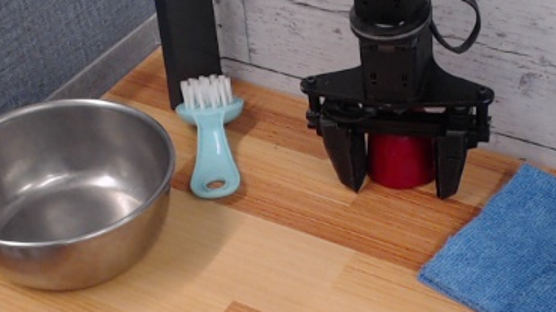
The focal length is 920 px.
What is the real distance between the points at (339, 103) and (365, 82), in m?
0.031
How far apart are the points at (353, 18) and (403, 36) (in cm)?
3.0
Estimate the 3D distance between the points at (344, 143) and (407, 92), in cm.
5.1
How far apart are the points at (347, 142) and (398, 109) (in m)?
0.039
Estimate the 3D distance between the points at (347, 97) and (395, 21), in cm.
5.7
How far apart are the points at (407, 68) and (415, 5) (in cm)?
3.2
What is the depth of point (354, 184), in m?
0.526
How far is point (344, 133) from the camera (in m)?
0.495
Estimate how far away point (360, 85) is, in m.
0.488
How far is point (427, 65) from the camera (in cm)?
48.6
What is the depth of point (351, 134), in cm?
49.9
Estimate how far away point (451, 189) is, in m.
0.507
